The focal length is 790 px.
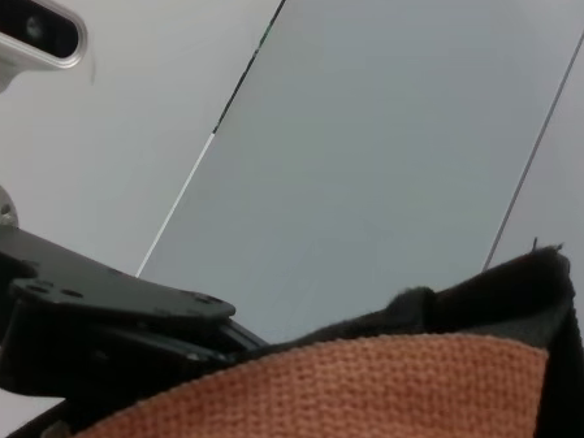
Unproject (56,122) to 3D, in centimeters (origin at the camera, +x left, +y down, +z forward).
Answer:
(22.7, -9.3, 78.1)

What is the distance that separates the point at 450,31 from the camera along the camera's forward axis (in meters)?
0.78

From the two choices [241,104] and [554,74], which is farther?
[241,104]

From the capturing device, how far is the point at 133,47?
0.81m

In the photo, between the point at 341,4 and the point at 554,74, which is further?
the point at 341,4

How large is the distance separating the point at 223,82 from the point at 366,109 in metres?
0.18

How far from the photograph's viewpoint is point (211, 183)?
881 millimetres

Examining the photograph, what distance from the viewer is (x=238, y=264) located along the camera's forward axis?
80.9cm

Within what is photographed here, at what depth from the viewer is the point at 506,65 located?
717 millimetres

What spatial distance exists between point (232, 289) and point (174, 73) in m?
0.24

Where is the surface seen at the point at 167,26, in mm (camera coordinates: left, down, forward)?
(130, -201, 833)

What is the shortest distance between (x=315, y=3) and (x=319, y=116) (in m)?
0.16

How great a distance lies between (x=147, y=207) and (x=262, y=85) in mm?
190

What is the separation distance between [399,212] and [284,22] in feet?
1.07

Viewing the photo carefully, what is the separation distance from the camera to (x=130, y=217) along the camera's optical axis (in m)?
0.85

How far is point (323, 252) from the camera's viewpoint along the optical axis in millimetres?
747

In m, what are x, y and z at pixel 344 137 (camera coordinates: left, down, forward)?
(-0.053, -0.084, 0.799)

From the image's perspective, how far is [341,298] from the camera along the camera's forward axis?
70.9 centimetres

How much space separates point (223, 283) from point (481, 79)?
1.071 ft

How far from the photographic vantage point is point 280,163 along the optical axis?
0.84 metres
